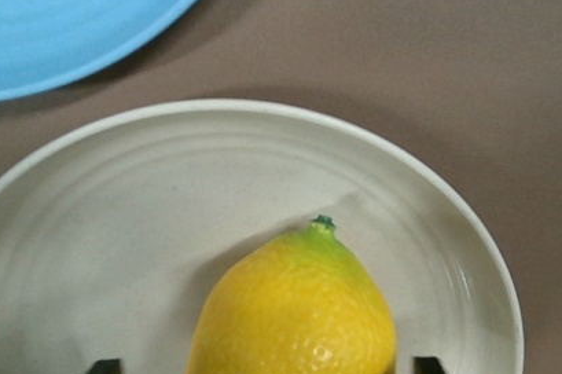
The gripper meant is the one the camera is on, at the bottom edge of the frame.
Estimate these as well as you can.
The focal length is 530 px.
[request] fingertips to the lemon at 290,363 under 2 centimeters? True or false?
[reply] False
